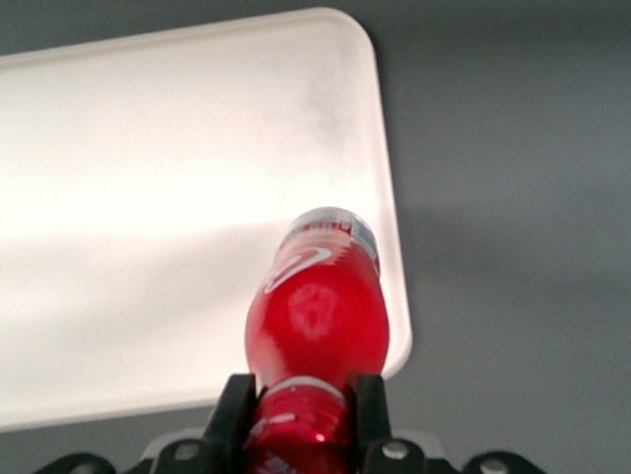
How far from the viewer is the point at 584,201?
0.41 m

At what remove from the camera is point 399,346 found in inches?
16.75

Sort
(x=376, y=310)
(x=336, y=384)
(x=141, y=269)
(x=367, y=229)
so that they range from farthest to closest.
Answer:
(x=141, y=269)
(x=367, y=229)
(x=376, y=310)
(x=336, y=384)

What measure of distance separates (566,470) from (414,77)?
329 mm

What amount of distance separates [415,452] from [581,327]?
36.7 cm

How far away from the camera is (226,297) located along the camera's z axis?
42.5 centimetres

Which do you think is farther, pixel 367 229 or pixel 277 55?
pixel 277 55

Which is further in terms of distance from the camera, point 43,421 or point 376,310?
point 43,421

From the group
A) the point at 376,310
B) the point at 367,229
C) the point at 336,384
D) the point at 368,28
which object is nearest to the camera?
the point at 336,384

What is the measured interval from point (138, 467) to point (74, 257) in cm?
34.4

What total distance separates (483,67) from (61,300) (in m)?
0.35

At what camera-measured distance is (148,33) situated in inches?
15.28

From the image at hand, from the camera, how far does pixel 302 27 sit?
384 millimetres

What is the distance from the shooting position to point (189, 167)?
40.6cm

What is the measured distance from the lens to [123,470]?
457 mm

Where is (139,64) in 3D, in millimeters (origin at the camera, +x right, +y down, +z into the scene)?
(-122, -120, 392)

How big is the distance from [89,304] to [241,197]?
14.1 centimetres

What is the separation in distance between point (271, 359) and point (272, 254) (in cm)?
25.3

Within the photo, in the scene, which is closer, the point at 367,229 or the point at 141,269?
the point at 367,229

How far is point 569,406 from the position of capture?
17.26 inches

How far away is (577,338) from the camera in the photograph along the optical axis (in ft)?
1.40

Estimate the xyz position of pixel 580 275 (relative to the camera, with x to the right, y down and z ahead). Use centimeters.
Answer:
(19.6, 2.8, 41.7)

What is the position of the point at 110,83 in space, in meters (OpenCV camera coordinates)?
(-0.143, -0.107, 0.395)
